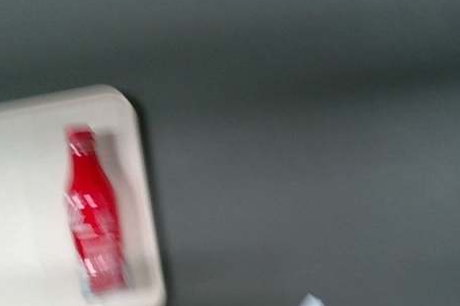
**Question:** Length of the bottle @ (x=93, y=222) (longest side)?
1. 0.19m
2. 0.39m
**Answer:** 1. 0.19m

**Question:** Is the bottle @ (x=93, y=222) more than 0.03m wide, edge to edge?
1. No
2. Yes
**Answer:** 2. Yes

